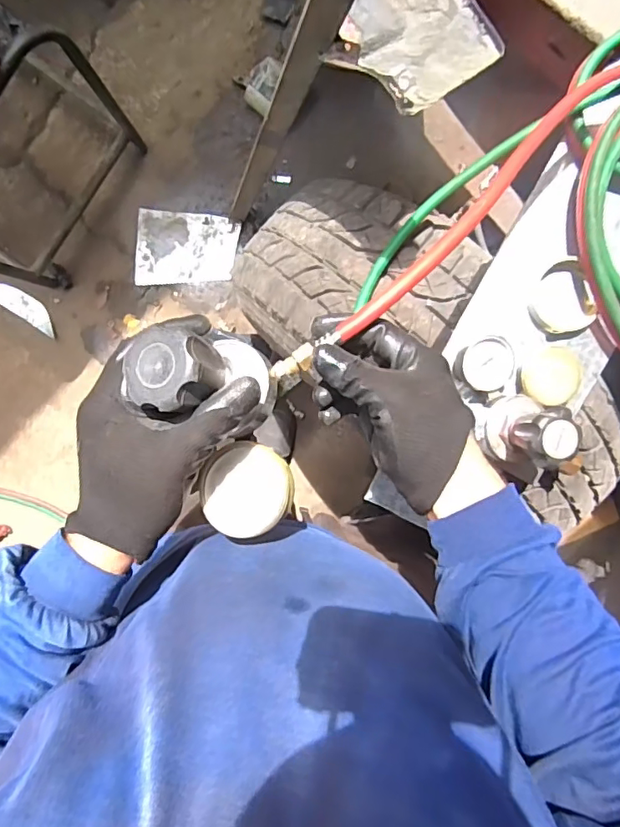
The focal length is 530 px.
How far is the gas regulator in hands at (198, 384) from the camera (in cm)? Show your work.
Endpoints: (148, 327), (283, 520)
Real size ≈ 16.4 cm
Apparent size = sqrt((283 - 148)^2 + (520 - 327)^2) = 236 px
Depth = focal length * real size / apparent size = 530 * 16.4 / 236 = 36.8 cm
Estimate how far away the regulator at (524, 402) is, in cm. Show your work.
Endpoints: (504, 338), (505, 463)
Real size ≈ 13.0 cm
Apparent size = sqrt((505 - 504)^2 + (463 - 338)^2) = 125 px
Depth = focal length * real size / apparent size = 530 * 13.0 / 125 = 55.1 cm
